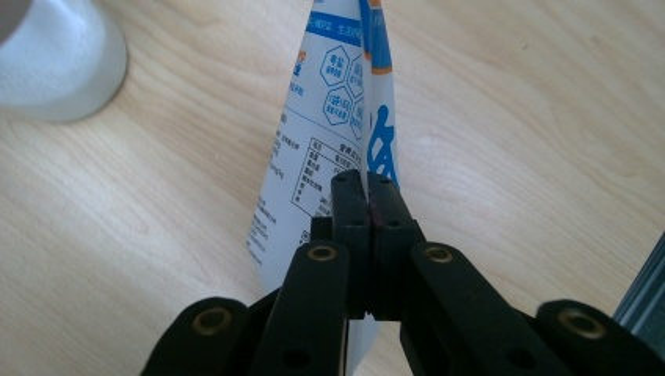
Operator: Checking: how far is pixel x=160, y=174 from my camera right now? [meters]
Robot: roughly 0.207 m
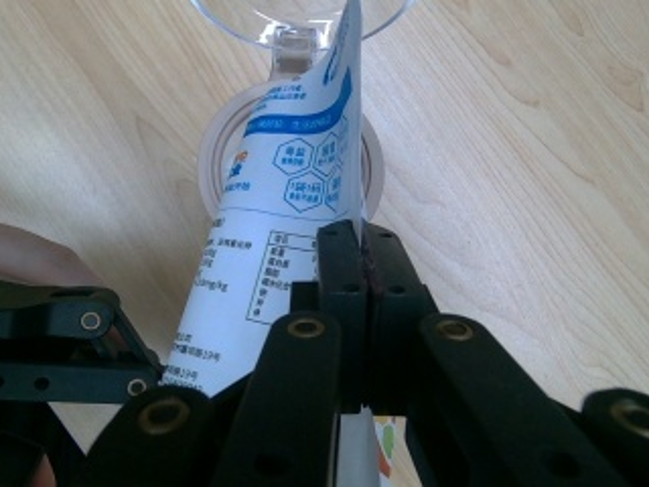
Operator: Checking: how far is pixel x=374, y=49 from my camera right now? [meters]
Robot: roughly 0.288 m
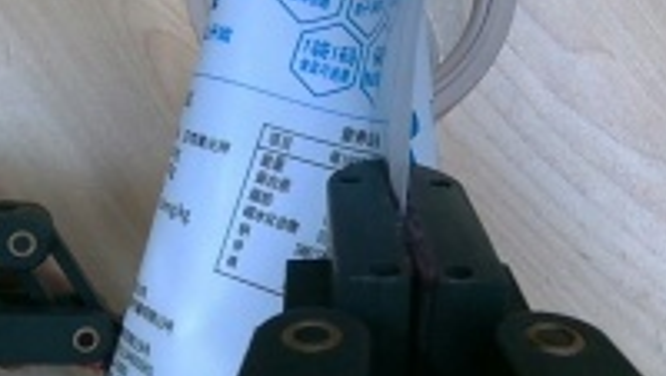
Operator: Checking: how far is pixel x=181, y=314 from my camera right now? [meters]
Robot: roughly 0.130 m
